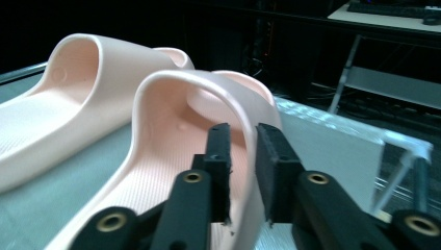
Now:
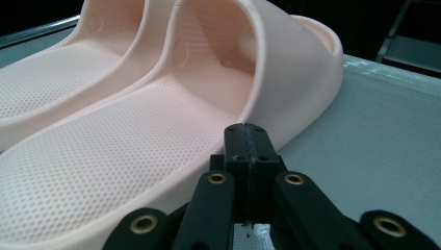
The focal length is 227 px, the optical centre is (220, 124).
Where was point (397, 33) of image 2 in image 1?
[353, 64]
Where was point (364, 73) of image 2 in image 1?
[289, 112]
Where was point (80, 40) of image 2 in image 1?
[45, 89]
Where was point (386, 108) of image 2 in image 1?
[301, 143]
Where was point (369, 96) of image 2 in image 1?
[290, 132]
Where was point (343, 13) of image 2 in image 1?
[305, 46]
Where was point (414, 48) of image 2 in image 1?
[368, 77]
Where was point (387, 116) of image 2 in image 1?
[300, 149]
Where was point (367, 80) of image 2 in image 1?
[290, 119]
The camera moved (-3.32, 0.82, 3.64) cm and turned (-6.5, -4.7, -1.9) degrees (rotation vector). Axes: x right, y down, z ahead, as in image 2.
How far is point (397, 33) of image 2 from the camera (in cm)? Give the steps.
Same point in image 1: (353, 64)
Lens distortion: small
Without the rotation = (353, 64) rotated by (6.5, 4.7, 1.9) degrees = (388, 36)
Disparity in x = 388 - 397 = -9 px, too small to triangulate
Estimated depth ≈ 145.9 cm
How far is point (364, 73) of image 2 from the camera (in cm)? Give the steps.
Same point in image 1: (289, 112)
Lens distortion: small
Without the rotation = (289, 112) rotated by (6.5, 4.7, 1.9) degrees = (312, 88)
Disparity in x = 312 - 364 = -52 px
Pixels from centre = 312 - 220 = 92 px
Depth = (focal length · move right - pixels from centre · move ahead) / disparity = (227 · (-3.32) - 92 · 3.64) / (-52) = (-753.64 - 334.88) / (-52) = -1088.52 / (-52) = 20.9 cm
